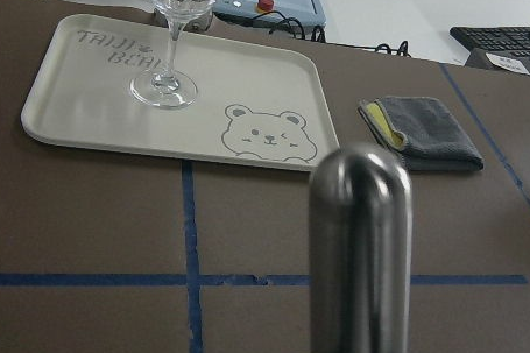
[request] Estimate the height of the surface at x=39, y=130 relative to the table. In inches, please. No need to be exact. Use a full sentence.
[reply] The surface at x=39, y=130 is 0 inches above the table.
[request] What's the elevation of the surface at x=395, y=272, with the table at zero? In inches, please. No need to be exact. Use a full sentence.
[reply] Relative to the table, the height of the surface at x=395, y=272 is 11 inches.
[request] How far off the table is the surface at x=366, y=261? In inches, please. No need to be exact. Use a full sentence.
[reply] Measured up from the table, the surface at x=366, y=261 is at 11 inches.
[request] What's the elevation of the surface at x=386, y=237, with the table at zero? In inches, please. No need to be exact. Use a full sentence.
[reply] Measured up from the table, the surface at x=386, y=237 is at 11 inches.
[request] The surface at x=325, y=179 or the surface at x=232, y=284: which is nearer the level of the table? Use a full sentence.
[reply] The one that's lower is the surface at x=232, y=284.
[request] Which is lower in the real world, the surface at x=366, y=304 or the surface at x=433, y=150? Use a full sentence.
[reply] Of the surface at x=366, y=304 and the surface at x=433, y=150, the surface at x=433, y=150 is lower.
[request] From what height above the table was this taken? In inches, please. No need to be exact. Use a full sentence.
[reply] The camera is 14 inches above the table.
